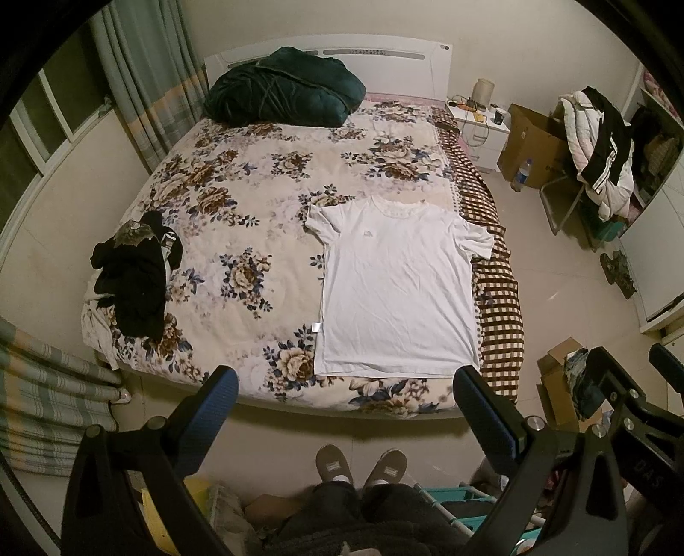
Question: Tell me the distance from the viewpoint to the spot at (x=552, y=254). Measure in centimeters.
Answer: 136.2 centimeters.

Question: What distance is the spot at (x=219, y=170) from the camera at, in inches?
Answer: 39.7 inches.

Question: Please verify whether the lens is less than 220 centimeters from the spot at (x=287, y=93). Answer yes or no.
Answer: Yes.

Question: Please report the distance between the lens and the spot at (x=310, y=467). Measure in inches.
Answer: 34.9 inches.

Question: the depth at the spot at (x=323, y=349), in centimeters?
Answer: 67.6 centimeters.

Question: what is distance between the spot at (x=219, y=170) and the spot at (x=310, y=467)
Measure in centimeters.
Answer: 134.4 centimeters.

